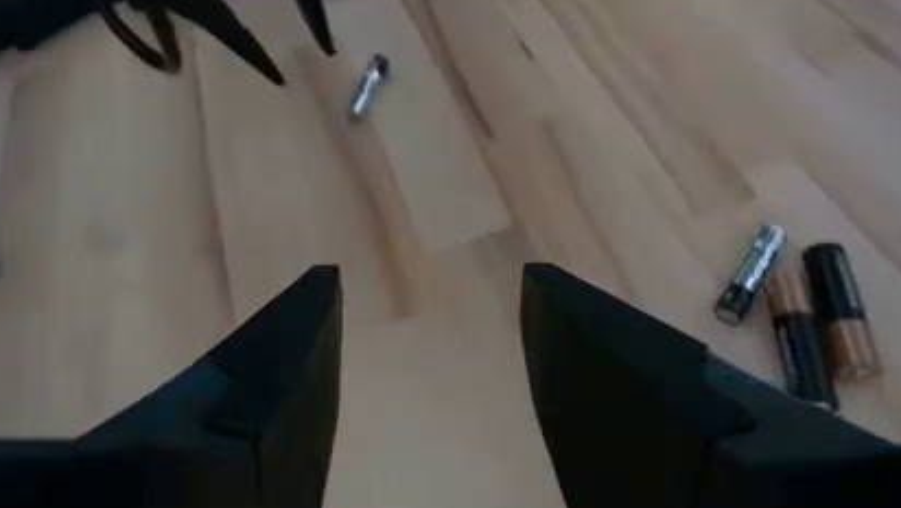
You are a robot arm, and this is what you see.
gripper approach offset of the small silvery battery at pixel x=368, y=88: 28.7 centimeters
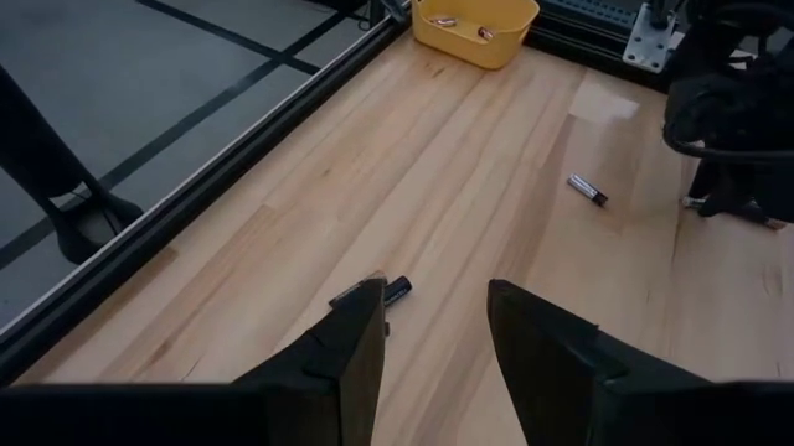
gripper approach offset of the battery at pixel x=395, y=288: 18.0 centimeters
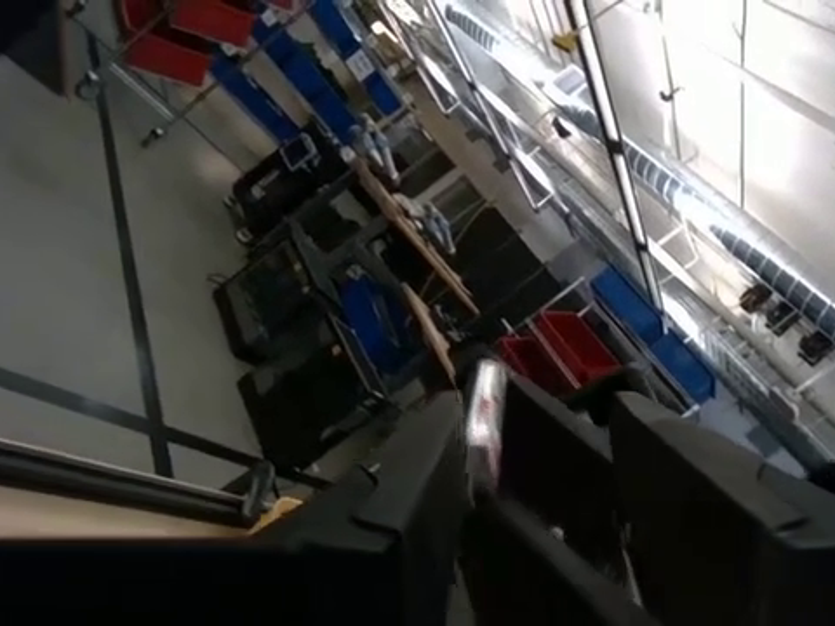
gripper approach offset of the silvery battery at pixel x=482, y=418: 1.5 centimeters
